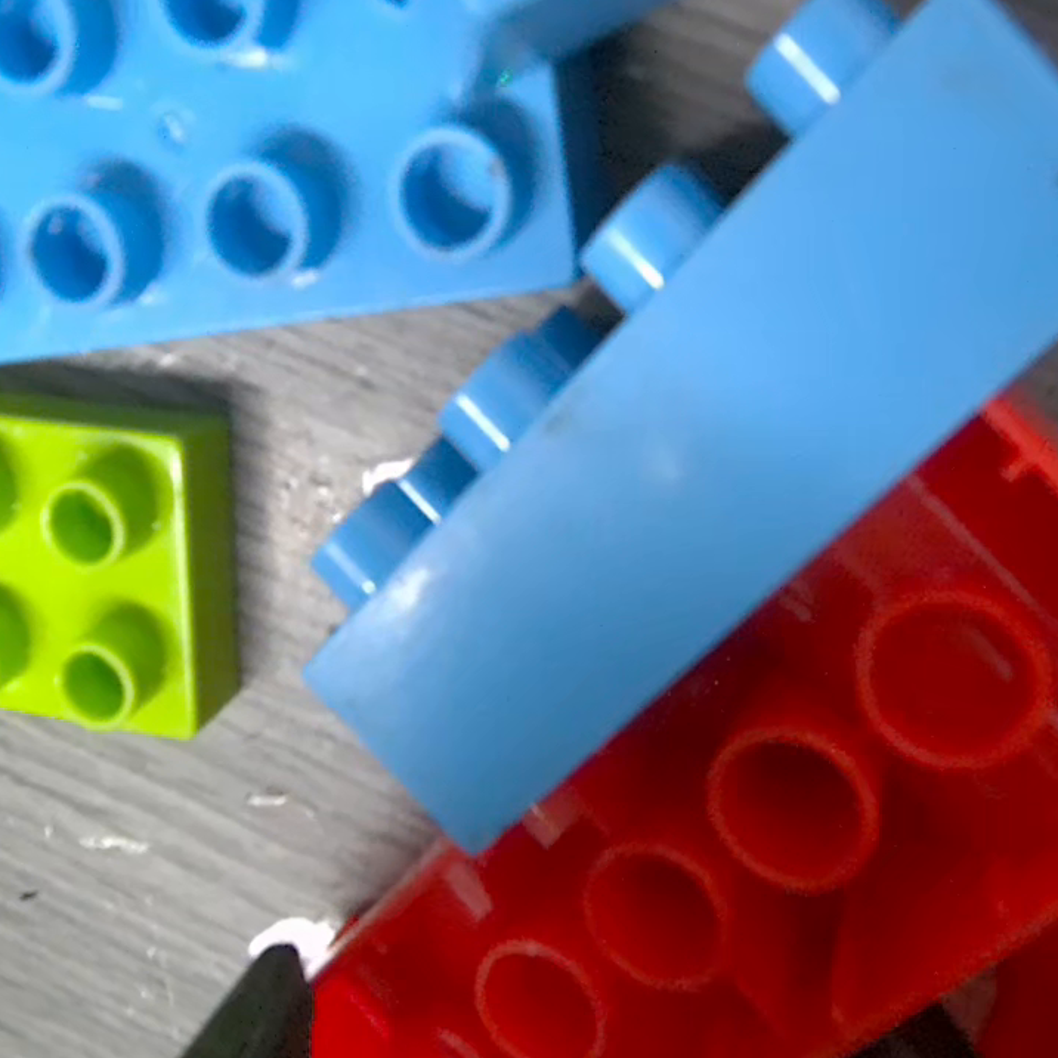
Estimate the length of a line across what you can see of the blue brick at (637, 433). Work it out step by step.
Real size: about 6.3 cm
Opposite edges: (331, 706), (1051, 66)
Size in pixels = sqrt((1051 - 331)^2 + (706 - 66)^2) = 963 px
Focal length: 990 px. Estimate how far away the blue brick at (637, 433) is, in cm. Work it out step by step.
Depth = focal length * real size / size in pixels = 990 * 6.3 / 963 = 6.5 cm
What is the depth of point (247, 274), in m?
0.08
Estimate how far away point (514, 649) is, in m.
0.07
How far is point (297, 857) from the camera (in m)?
0.12
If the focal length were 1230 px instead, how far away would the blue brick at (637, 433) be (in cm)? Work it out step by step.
Depth = focal length * real size / size in pixels = 1230 * 6.3 / 963 = 8.0 cm
